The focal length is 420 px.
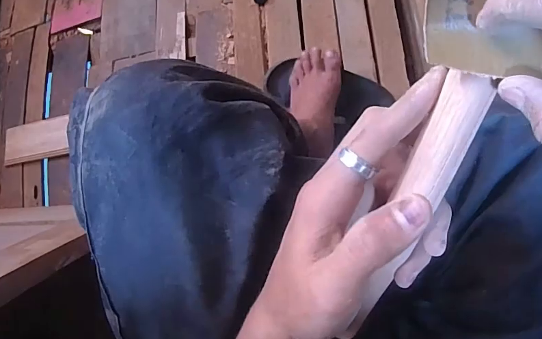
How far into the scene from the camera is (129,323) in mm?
308

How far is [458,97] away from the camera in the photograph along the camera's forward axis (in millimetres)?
177

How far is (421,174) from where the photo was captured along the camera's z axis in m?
0.198

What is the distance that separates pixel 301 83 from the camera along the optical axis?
2.542ft

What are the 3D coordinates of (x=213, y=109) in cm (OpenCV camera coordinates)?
(-3.9, -3.9, 27.6)

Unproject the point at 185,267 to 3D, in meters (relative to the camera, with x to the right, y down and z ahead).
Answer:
(-0.061, 0.066, 0.281)

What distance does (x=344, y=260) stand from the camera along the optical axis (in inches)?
7.01

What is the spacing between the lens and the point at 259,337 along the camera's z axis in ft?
0.781

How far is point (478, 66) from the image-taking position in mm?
162

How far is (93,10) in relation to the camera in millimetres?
1155

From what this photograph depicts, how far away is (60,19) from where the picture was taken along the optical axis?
1.164 meters

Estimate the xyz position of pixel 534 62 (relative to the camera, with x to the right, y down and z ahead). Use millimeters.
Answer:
(116, -51, 158)
